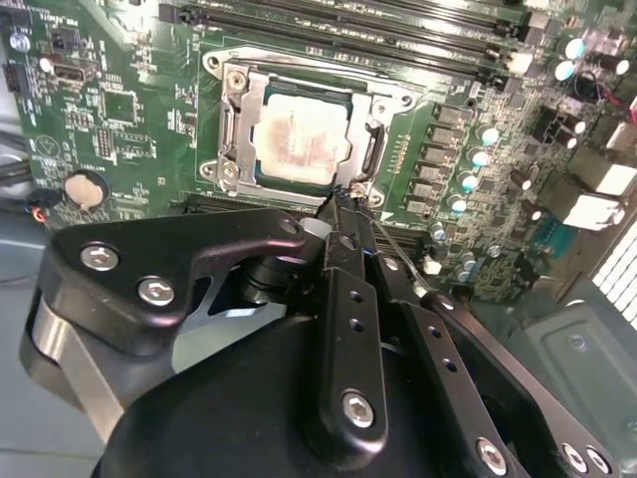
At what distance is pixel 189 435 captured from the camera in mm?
54

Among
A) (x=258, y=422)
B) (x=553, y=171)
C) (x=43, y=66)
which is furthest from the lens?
(x=553, y=171)

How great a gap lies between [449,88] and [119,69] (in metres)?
0.16

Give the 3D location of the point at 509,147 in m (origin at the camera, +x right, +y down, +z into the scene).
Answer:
(0.101, -0.047, 0.206)

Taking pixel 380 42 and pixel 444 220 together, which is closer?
pixel 380 42

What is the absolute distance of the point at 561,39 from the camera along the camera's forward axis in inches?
6.96

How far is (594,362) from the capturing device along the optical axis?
0.18 metres

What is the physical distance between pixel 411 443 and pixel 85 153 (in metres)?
0.21

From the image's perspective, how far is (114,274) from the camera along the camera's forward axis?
68 millimetres

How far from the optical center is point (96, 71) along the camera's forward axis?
18.4 cm

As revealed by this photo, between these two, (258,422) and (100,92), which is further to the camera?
(100,92)

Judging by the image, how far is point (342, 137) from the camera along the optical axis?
0.20 meters

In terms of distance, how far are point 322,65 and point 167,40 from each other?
0.07m

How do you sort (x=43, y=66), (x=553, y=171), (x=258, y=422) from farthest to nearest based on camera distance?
(x=553, y=171) → (x=43, y=66) → (x=258, y=422)

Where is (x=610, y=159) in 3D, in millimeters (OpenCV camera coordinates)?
(140, -37, 185)

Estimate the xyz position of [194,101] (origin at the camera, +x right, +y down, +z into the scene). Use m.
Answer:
(-0.060, -0.067, 0.193)

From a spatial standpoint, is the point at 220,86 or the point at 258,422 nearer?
the point at 258,422

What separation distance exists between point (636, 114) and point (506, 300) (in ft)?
0.43

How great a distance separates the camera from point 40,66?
0.18 meters

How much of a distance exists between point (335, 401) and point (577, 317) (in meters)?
0.19

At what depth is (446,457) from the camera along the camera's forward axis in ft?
0.21

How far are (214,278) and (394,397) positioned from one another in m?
0.05

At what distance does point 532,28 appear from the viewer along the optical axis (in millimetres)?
161
